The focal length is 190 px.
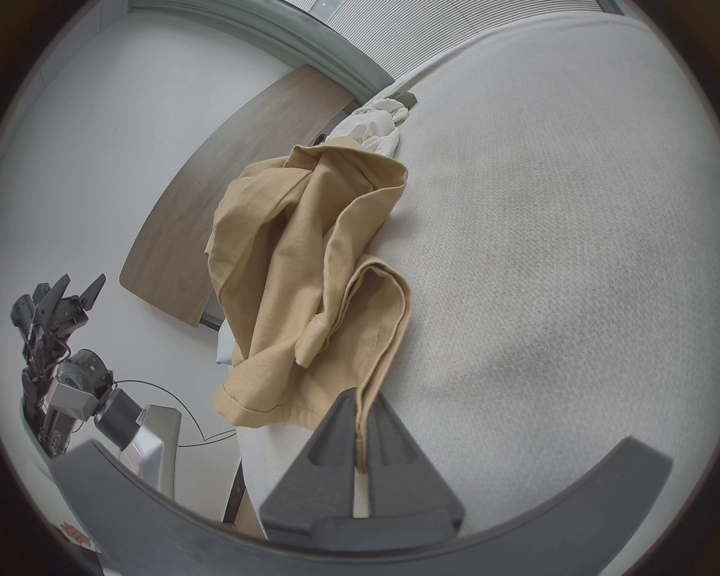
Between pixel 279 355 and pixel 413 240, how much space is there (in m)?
0.098

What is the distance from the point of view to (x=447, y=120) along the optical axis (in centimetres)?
14.1

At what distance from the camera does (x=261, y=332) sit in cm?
10.1

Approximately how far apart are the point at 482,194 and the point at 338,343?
0.115m

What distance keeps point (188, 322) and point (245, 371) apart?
78.5cm

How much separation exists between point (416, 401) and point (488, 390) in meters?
0.029

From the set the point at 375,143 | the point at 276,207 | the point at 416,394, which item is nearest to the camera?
the point at 416,394

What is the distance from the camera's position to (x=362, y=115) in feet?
0.730

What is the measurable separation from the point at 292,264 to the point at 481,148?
0.142 meters

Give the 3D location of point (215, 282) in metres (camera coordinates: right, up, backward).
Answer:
(-0.087, 0.004, -0.100)

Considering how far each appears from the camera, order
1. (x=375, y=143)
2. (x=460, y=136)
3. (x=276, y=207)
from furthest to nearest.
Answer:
(x=375, y=143) → (x=460, y=136) → (x=276, y=207)

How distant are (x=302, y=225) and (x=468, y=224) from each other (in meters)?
0.088

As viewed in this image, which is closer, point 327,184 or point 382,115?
point 327,184

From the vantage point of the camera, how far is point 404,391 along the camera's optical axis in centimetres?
7.5

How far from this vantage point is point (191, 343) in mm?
657

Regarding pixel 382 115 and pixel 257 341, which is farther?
pixel 382 115

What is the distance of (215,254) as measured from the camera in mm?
93

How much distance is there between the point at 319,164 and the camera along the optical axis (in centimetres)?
11.1

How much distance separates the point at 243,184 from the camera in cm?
9.9

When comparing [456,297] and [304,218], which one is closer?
[456,297]

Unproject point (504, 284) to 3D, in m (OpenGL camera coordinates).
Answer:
(0.053, 0.002, -0.061)

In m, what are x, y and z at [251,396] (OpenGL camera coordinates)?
(-0.054, -0.054, -0.082)

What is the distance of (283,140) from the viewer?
28.95 inches
